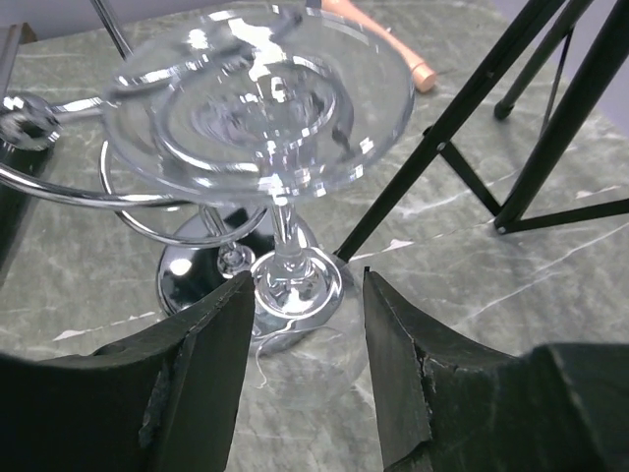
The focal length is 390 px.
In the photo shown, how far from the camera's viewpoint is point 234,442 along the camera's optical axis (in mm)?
279

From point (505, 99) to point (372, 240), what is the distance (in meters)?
0.215

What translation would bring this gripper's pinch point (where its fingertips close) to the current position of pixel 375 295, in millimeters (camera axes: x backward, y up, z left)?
(32, 0, -22)

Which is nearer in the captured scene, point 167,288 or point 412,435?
point 412,435

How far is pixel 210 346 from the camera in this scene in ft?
0.303

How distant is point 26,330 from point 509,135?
0.515 m

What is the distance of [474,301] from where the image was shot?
1.072 feet

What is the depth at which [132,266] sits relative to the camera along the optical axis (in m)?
0.363

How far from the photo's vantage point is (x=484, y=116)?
17.53 inches

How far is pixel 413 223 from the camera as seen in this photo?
0.372 m

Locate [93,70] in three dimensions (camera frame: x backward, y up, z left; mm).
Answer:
(-539, 231, 321)

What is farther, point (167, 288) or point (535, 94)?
point (535, 94)

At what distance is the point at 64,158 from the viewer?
447 mm

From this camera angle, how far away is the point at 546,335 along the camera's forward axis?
308 millimetres

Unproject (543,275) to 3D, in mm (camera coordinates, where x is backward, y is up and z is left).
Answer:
(-336, -37, -194)

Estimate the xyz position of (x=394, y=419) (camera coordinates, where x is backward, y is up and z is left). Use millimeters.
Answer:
(-85, -41, -16)

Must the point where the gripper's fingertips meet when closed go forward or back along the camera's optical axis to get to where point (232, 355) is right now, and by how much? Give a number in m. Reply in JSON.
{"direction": "back", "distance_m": 0.036}

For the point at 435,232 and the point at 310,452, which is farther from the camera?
the point at 435,232

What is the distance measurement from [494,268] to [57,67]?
631 mm

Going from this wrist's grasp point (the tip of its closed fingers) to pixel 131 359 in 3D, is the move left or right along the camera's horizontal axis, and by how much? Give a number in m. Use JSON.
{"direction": "left", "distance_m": 0.028}

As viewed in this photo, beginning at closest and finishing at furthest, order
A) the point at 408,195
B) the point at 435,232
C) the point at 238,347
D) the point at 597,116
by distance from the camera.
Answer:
1. the point at 238,347
2. the point at 435,232
3. the point at 408,195
4. the point at 597,116

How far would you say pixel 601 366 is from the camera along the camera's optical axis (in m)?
0.033

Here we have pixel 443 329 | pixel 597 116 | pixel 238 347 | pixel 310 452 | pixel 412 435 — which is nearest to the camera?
pixel 412 435

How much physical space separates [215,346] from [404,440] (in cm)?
4.9

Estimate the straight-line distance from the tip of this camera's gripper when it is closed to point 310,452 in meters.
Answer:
0.185

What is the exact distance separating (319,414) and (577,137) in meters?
0.395

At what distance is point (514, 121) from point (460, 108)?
275 millimetres
